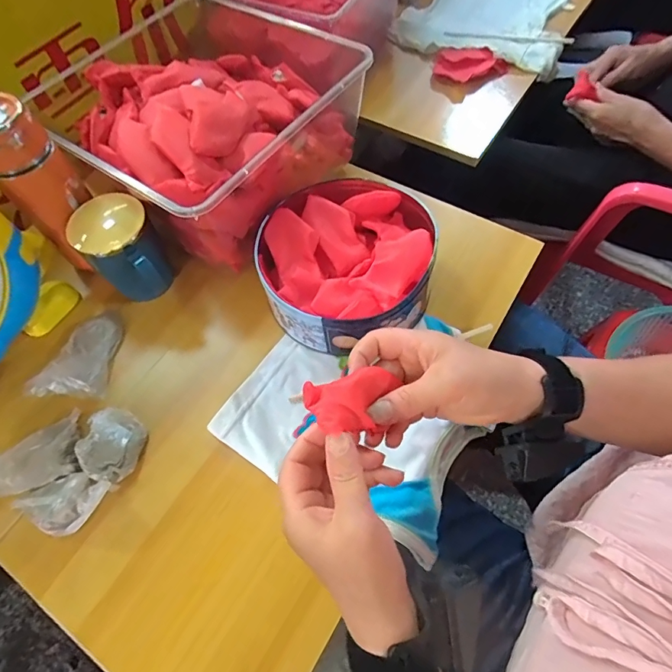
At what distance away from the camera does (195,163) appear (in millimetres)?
422

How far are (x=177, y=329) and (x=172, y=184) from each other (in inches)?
6.45

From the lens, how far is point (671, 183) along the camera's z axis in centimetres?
61.3

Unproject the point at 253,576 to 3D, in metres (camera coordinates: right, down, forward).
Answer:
(-0.074, 0.213, 0.386)

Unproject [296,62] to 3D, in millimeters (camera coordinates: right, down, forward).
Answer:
(-62, -435, 690)

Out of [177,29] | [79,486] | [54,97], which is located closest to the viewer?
[79,486]

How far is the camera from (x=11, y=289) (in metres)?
0.447

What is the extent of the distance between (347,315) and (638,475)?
256mm

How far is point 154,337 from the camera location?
494 millimetres

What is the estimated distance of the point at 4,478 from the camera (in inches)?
16.12

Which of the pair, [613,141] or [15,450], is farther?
[613,141]

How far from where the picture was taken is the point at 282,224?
1.542ft

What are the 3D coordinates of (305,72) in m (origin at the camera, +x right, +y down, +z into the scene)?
(-0.050, -0.429, 0.707)

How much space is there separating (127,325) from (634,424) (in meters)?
0.507

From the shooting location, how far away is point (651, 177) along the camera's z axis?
0.623m

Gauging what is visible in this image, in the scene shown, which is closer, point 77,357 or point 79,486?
point 79,486

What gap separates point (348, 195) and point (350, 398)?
27.3 cm

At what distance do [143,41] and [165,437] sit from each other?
0.654 metres

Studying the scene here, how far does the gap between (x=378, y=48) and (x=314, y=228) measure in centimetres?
53.3

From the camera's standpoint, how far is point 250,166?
16.41 inches

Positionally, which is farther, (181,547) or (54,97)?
(54,97)

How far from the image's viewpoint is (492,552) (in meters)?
0.428

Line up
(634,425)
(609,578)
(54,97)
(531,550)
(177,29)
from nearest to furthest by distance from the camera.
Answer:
(609,578)
(634,425)
(531,550)
(54,97)
(177,29)
